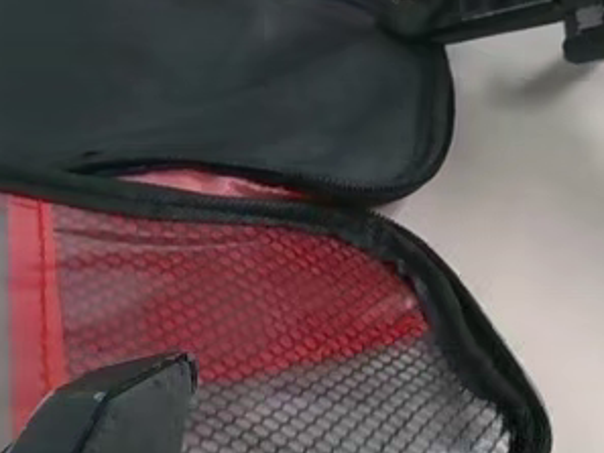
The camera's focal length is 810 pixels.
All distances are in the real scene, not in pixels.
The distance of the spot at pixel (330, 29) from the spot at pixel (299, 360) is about 15 centimetres.
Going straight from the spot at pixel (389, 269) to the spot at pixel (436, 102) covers 8 centimetres.
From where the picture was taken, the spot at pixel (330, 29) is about 31 centimetres away.
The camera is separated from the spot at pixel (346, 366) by 21 centimetres.
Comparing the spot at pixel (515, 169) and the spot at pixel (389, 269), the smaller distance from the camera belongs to the spot at pixel (389, 269).
